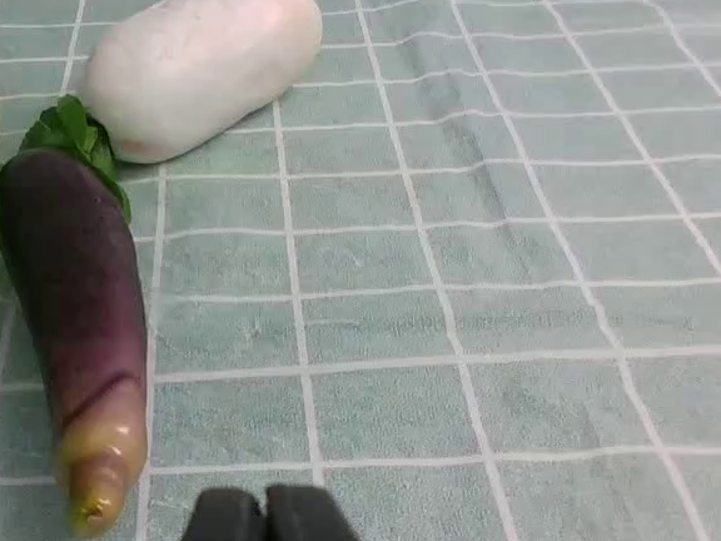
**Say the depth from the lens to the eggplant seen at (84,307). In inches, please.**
12.9

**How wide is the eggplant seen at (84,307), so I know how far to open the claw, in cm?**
3.2

